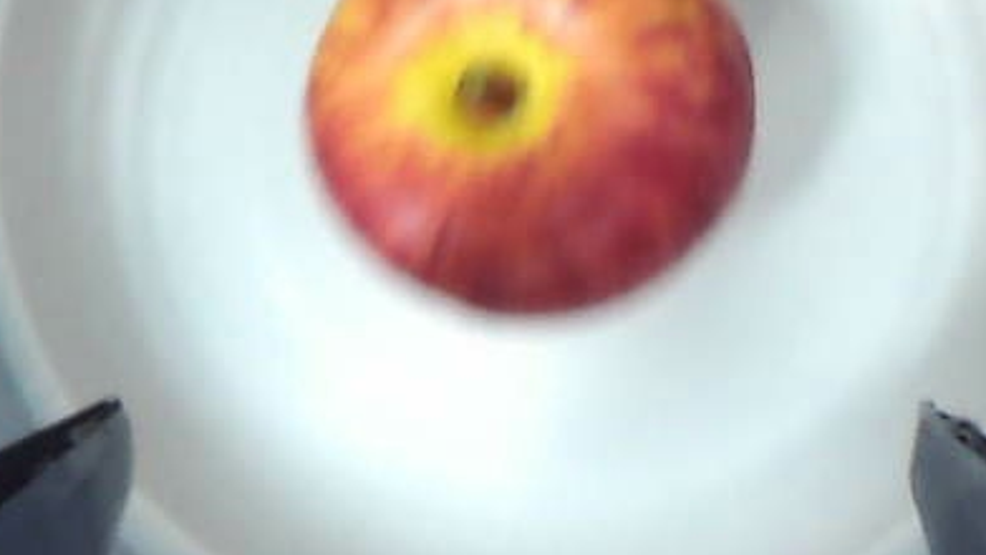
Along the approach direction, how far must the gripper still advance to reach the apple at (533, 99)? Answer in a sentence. Only counting the approach direction, the apple at (533, 99) is forward of the fingertip plane by 1.7 in.
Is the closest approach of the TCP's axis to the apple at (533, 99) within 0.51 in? No
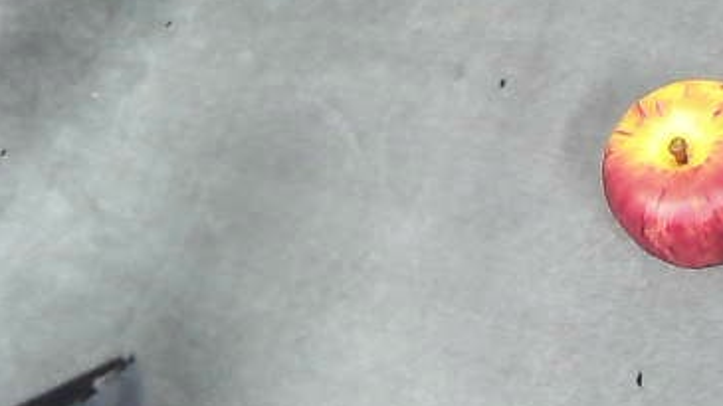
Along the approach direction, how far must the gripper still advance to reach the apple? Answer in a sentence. Only counting the approach direction, the apple is forward of the fingertip plane by 8.0 in.
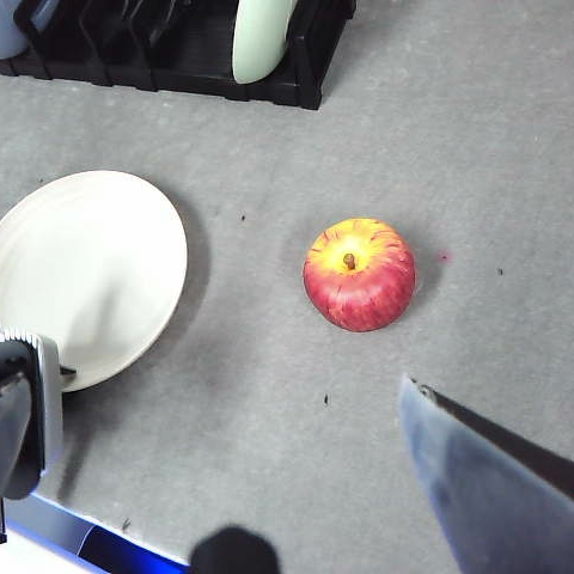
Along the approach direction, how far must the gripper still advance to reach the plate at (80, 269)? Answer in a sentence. Only counting the approach direction, the plate is forward of the fingertip plane by 13.1 in.
